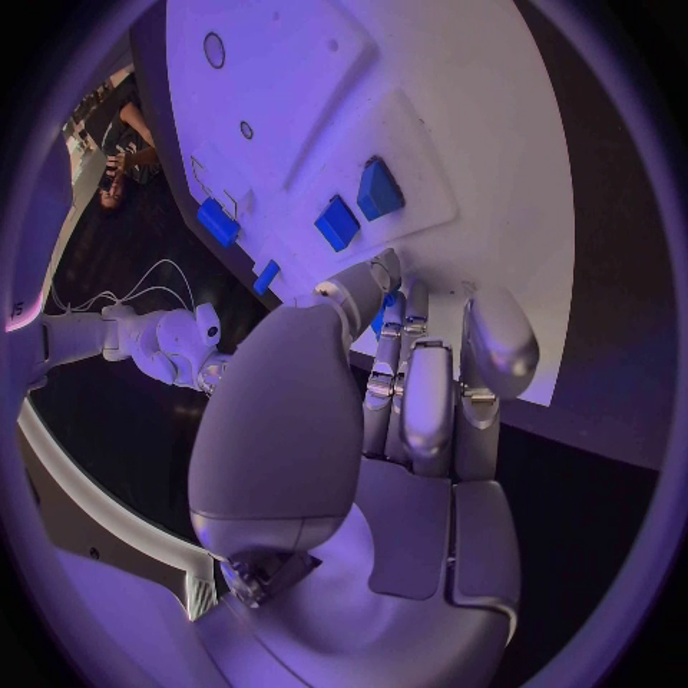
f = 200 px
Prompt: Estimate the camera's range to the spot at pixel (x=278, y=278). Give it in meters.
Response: 0.29 m

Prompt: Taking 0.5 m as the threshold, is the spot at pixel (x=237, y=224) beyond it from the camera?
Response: No

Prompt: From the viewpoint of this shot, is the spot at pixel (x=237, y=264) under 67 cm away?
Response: Yes

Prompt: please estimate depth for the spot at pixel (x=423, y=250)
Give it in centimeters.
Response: 11 cm

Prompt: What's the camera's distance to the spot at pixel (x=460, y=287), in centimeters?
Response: 11 cm

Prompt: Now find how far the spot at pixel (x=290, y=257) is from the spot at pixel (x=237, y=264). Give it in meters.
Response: 0.31 m

